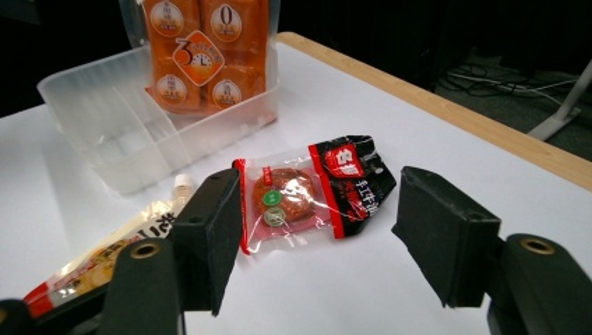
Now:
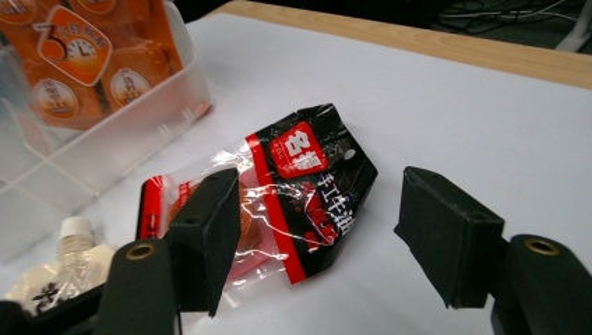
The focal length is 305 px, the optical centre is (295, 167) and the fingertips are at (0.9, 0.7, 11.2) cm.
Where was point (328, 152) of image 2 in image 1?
[364, 167]
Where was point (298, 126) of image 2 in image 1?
[346, 146]
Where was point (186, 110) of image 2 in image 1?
[261, 118]
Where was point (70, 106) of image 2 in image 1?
[180, 96]
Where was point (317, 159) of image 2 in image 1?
[356, 169]
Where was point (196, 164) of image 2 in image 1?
[272, 156]
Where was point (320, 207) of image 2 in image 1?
[357, 198]
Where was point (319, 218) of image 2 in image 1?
[356, 204]
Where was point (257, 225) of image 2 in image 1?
[313, 203]
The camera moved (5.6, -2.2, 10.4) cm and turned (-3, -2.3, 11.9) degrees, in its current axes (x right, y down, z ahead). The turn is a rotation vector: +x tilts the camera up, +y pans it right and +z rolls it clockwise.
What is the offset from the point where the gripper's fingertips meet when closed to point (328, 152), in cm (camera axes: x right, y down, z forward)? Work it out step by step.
Same point in image 1: (364, 167)
Lens distortion: small
With the camera's turn undone = (364, 167) rotated by (3, 2.3, -11.9) degrees = (374, 135)
Parallax in x = 374 − 328 = 46 px
Pixels from centre = 374 − 295 = 79 px
Depth = (focal length × move right − pixels from centre × move ahead) ÷ parallax = (305 × 5.6 − 79 × 10.4) ÷ 46 = (1708 − 821.6) ÷ 46 = 886.4 ÷ 46 = 19.3 cm
Right of the camera = (x − centre x) × depth ÷ focal length = (328 − 295) × 19.3 ÷ 305 = 2.1 cm
Down from the camera = (y − centre y) × depth ÷ focal length = (152 − 167) × 19.3 ÷ 305 = -0.9 cm
From the fingertips = (right, down, depth) − fingertips = (2.1, -0.9, 19.3) − (0.9, 0.7, 11.2) = (1.2, -1.6, 8.1) cm
Would the fingertips close on that exact spot? no
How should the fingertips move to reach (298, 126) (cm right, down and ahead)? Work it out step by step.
Same point in image 1: (346, 146)
Lens distortion: small
With the camera's turn undone = (346, 146) rotated by (3, 2.3, -11.9) degrees = (352, 118)
Parallax in x = 352 − 298 = 54 px
Pixels from centre = 352 − 295 = 57 px
Depth = (focal length × move right − pixels from centre × move ahead) ÷ parallax = (305 × 5.6 − 57 × 10.4) ÷ 54 = (1708 − 592.8) ÷ 54 = 1115.2 ÷ 54 = 20.7 cm
Right of the camera = (x − centre x) × depth ÷ focal length = (298 − 295) × 20.7 ÷ 305 = 0.2 cm
Down from the camera = (y − centre y) × depth ÷ focal length = (126 − 167) × 20.7 ÷ 305 = -2.8 cm
From the fingertips = (right, down, depth) − fingertips = (0.2, -2.8, 20.7) − (0.9, 0.7, 11.2) = (-0.7, -3.5, 9.5) cm
Would the fingertips close on that exact spot? no
